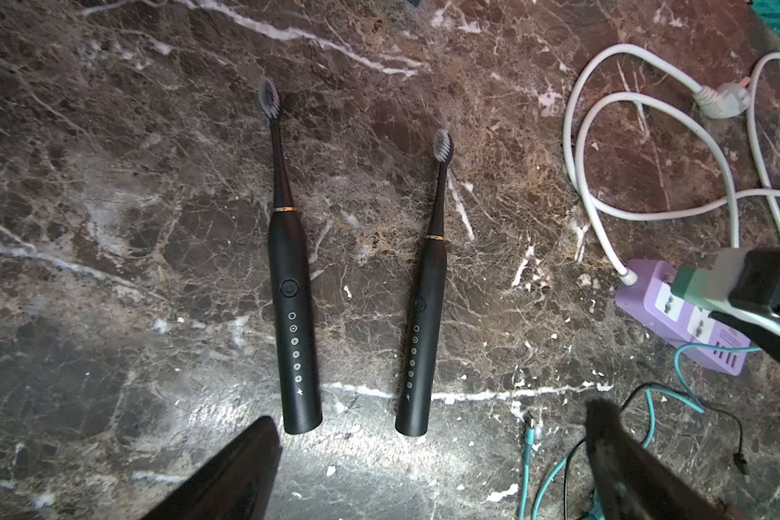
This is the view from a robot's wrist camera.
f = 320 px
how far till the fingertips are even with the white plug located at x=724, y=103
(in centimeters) Approx. 30.5cm.
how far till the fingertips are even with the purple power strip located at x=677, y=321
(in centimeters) Approx. 17.6cm.
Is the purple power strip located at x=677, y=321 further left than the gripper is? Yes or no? no
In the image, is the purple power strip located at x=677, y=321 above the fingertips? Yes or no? Yes.
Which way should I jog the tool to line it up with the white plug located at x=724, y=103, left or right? right
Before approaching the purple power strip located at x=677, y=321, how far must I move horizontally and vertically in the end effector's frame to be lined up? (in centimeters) 23.4cm right and 10.0cm down.
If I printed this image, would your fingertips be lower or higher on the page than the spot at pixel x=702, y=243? Lower.
